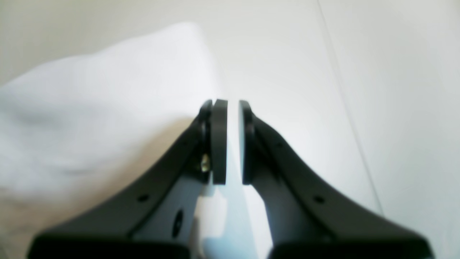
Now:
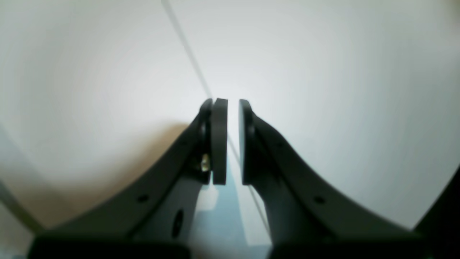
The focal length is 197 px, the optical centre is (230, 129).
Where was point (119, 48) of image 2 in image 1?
[307, 126]
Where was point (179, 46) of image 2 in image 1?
[338, 128]
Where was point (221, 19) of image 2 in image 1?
[362, 112]
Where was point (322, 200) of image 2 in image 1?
on the gripper
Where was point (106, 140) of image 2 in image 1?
hidden
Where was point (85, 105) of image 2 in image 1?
hidden
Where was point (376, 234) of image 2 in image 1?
on the gripper
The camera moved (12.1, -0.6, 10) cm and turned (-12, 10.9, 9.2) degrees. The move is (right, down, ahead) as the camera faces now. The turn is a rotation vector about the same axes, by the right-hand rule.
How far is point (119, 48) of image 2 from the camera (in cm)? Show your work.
Match in image 1: (307, 126)
Lens distortion: small
Without the rotation = (307, 126) rotated by (12, -10.9, -9.2) degrees = (263, 76)
Shift in x = 263 - 119 = 144 px
Pixels from centre = 263 - 230 = 33 px
Depth = (focal length * move right - pixels from centre * move ahead) / shift = (197 * 12.1 - 33 * 10) / 144 = (2383.7 - 330) / 144 = 2053.7 / 144 = 14.3 cm
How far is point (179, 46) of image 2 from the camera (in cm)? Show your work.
Match in image 1: (338, 128)
Lens distortion: small
Without the rotation = (338, 128) rotated by (12, -10.9, -9.2) degrees = (291, 74)
Shift in x = 291 - 179 = 112 px
Pixels from centre = 291 - 230 = 61 px
Depth = (focal length * move right - pixels from centre * move ahead) / shift = (197 * 12.1 - 61 * 10) / 112 = (2383.7 - 610) / 112 = 1773.7 / 112 = 15.8 cm
